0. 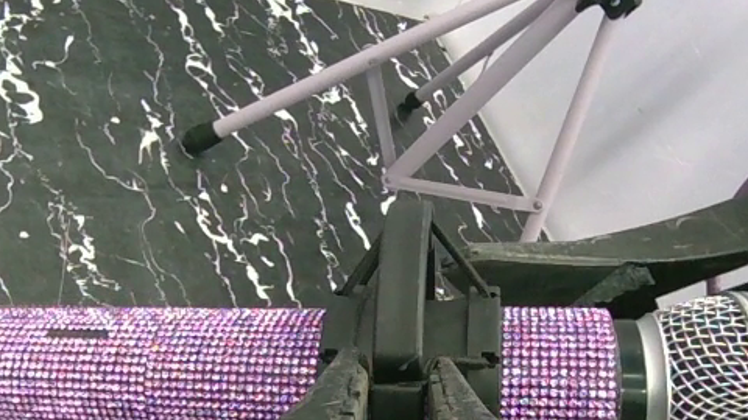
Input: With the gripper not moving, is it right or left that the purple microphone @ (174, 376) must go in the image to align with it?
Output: Right
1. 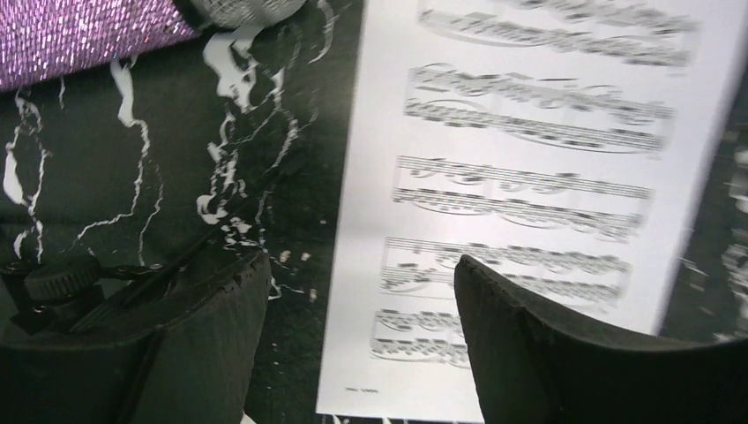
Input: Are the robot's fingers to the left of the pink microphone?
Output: No
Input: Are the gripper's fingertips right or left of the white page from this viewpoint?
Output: Left
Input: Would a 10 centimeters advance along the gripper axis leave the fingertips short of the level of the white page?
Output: No
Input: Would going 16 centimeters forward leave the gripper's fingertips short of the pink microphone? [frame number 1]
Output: No
